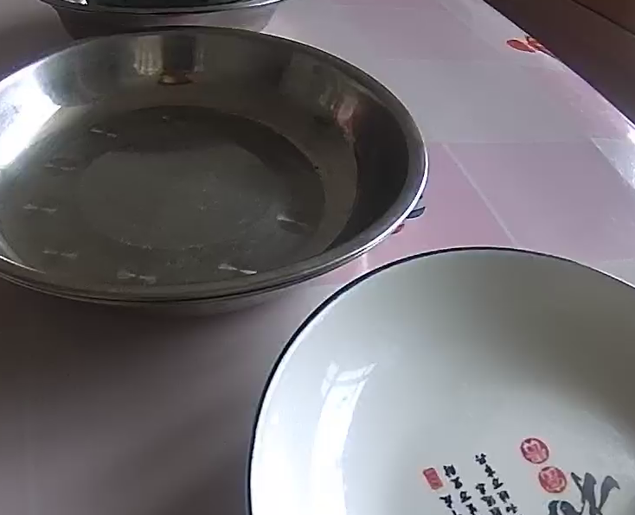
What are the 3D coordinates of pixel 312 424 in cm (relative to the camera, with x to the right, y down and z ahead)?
(-0.1, 4.3, 16.4)

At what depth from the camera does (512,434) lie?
185 mm

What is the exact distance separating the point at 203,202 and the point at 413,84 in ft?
0.586

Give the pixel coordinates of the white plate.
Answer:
[535, 425]

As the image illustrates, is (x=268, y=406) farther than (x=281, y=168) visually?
No

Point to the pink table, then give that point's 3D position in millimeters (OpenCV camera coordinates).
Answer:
(34, 399), at (-92, 42, 189)

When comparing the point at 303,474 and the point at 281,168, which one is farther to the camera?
the point at 281,168

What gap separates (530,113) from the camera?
383 millimetres

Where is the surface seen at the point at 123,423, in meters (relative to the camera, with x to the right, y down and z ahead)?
(-0.060, 0.049, 0.188)

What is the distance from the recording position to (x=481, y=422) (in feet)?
0.611

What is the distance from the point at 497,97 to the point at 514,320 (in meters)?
0.231

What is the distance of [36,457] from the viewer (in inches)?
6.87

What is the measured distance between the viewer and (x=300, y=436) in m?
0.160

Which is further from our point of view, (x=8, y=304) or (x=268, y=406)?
(x=8, y=304)

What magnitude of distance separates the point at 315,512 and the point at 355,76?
0.693 ft

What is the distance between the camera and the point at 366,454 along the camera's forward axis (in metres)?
0.169

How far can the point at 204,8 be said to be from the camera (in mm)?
318

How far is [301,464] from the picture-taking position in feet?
0.510

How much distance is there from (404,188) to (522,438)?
0.100m
